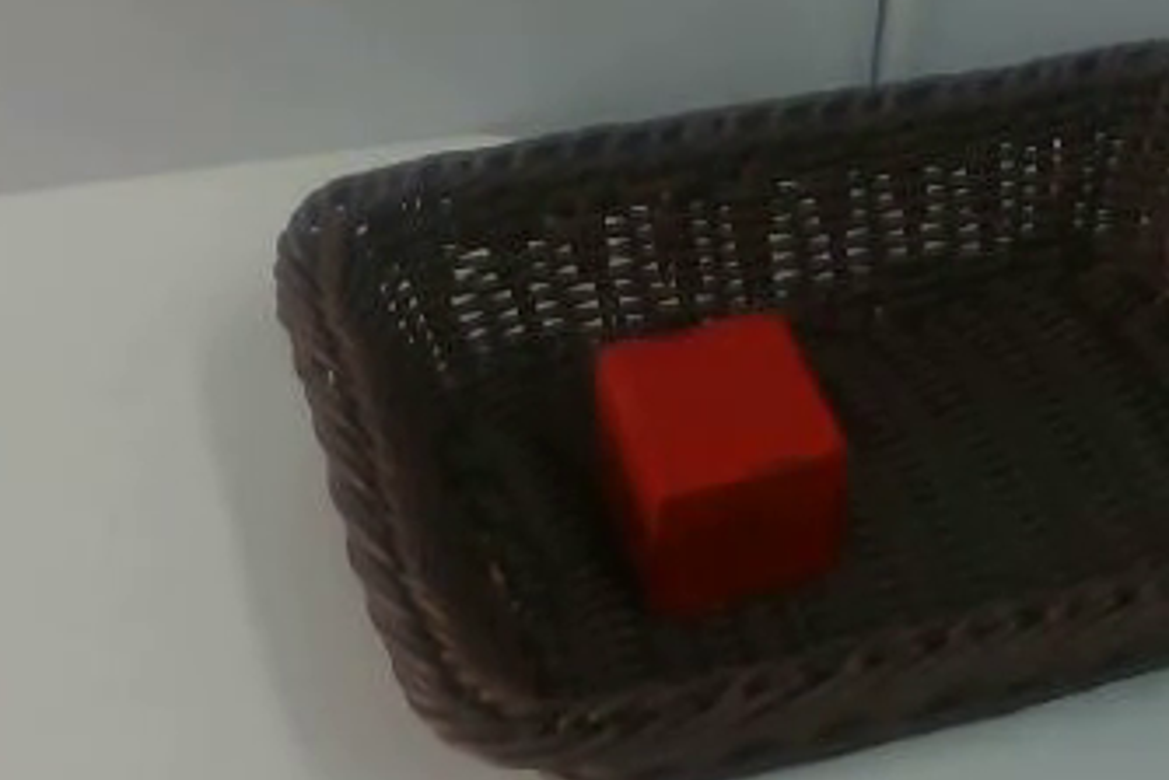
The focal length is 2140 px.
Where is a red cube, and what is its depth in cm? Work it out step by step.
Pixel: (719, 435)
Edges: (696, 329), (754, 592)
Apparent span = sqrt((754 - 696)^2 + (592 - 329)^2) = 269 px
Real span: about 6.8 cm
Distance from the camera = focal length * real span / apparent span = 2140 * 6.8 / 269 = 54.1 cm
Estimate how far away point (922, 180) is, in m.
0.61
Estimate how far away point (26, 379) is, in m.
0.60
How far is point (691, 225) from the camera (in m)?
0.59
